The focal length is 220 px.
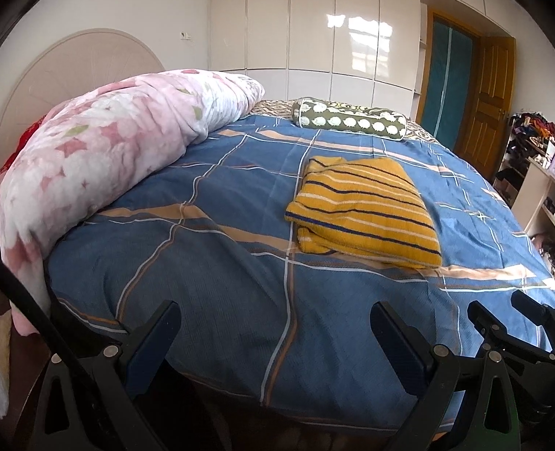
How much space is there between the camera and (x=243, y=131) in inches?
25.16

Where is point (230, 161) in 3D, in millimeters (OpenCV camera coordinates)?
(-106, -145, 486)

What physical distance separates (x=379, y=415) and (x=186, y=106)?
621 millimetres

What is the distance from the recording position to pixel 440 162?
579 millimetres

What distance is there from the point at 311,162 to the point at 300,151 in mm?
147

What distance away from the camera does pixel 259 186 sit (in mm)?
397

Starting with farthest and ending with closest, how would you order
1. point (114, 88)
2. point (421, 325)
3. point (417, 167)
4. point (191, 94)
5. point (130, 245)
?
point (417, 167)
point (191, 94)
point (114, 88)
point (130, 245)
point (421, 325)

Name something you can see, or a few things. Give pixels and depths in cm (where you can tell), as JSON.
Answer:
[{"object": "green patterned bolster", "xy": [351, 120], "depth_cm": 68.3}, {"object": "blue plaid bedspread", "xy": [219, 255], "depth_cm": 25.6}, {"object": "wooden door", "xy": [489, 98]}, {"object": "rolled pink floral quilt", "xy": [107, 156], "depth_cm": 26.7}]

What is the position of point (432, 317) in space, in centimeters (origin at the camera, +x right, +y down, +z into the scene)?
(17.6, 10.0, 19.3)

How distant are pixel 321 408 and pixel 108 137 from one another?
45.4 centimetres

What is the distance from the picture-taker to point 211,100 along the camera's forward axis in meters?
0.550

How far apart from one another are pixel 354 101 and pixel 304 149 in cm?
185.0

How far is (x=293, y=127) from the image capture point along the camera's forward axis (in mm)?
697

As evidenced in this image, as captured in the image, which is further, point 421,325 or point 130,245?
point 130,245

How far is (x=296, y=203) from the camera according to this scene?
0.276 metres

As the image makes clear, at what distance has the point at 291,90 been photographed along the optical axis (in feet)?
6.413

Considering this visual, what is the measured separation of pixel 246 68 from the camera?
1.859 metres

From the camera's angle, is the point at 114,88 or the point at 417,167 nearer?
the point at 114,88
